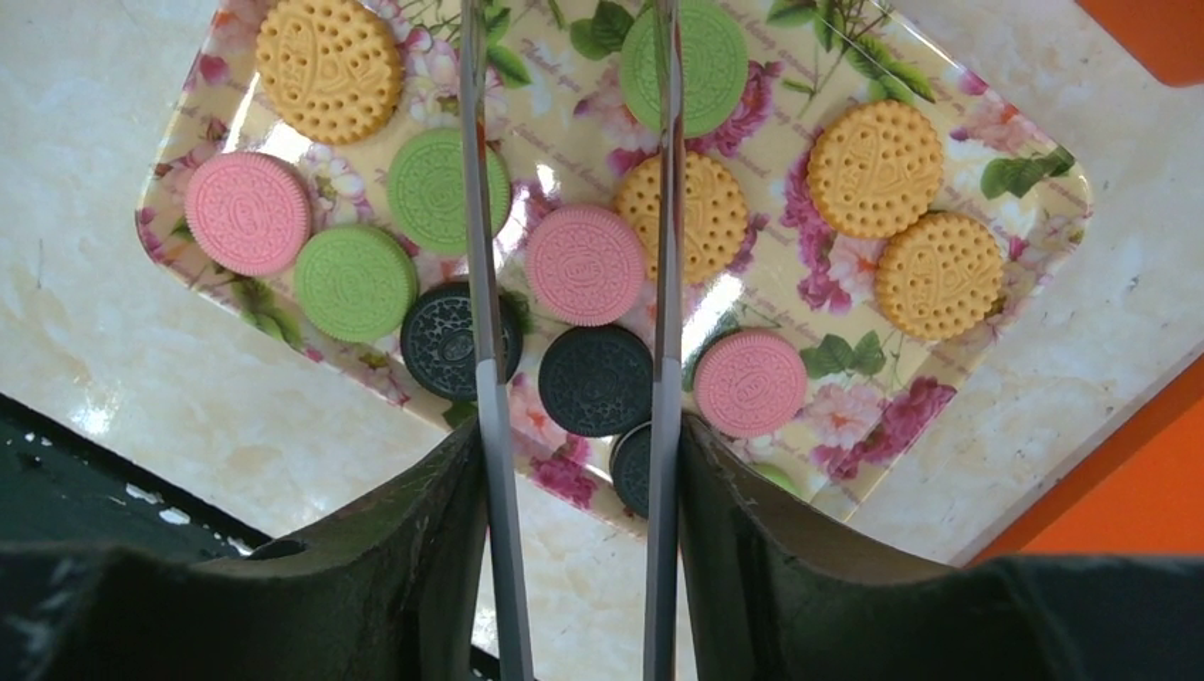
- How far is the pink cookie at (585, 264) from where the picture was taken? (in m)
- I'd estimate 0.221 m.
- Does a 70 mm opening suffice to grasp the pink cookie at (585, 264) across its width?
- Yep.
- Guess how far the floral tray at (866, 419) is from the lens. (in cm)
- Approximately 26.0 cm.
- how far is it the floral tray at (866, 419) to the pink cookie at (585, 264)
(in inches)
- It's about 5.4 in.
